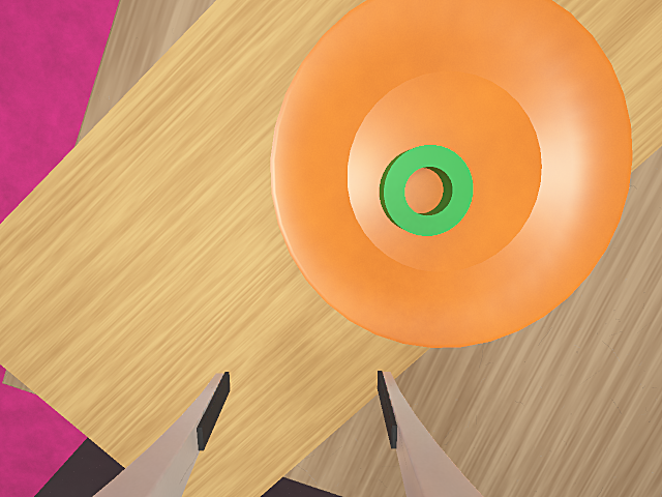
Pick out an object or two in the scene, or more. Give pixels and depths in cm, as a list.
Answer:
- plate [477, 105]: 26.3 cm

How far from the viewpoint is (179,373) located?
0.951 ft

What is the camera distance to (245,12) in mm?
251

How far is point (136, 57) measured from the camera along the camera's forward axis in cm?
25.3

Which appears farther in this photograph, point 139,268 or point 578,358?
point 578,358

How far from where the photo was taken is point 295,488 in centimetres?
63.0

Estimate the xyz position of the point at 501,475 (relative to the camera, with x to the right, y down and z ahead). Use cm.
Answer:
(14.1, 18.8, 31.6)

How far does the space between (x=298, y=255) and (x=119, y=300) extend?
13.8 cm

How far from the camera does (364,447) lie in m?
0.31

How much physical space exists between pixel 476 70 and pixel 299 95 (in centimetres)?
12.1

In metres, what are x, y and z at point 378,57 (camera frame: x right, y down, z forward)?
(0.031, -0.124, 0.248)

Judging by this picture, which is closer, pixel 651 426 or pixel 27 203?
pixel 27 203

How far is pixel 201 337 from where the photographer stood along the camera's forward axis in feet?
0.94

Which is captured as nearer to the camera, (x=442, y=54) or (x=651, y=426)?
(x=442, y=54)

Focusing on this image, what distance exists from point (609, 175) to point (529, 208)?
0.05 meters

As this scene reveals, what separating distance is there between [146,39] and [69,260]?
0.16 meters

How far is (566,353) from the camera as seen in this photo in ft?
0.99

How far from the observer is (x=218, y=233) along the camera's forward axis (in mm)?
274
